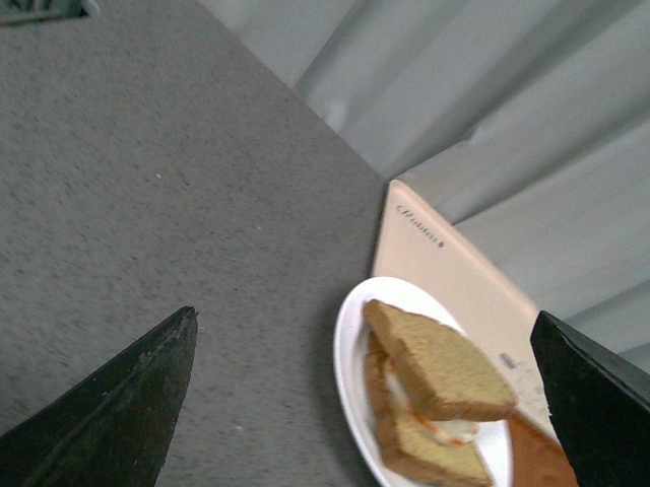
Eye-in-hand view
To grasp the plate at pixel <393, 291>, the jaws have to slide right.
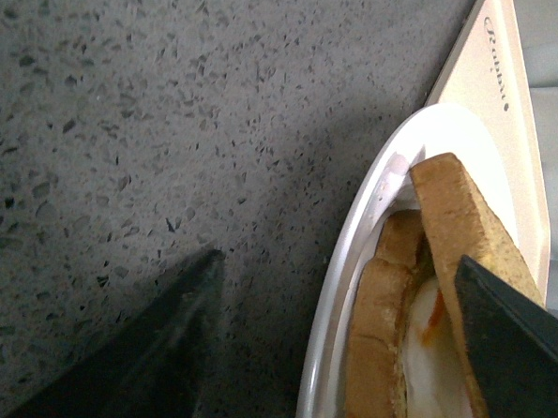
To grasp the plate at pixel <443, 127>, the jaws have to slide right.
